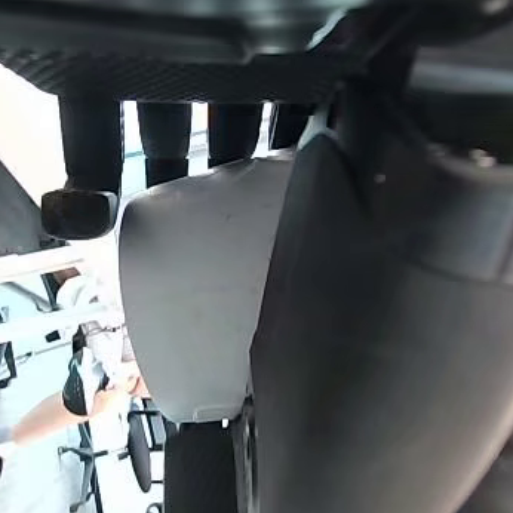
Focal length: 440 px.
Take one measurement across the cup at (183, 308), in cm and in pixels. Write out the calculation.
Actual span: about 6.6 cm
Endpoints: (162, 410), (212, 169)
Span in pixels = sqrt((212 - 162)^2 + (410 - 169)^2) = 246 px
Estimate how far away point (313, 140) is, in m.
0.063
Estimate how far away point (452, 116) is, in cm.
4.7
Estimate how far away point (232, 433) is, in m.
0.142
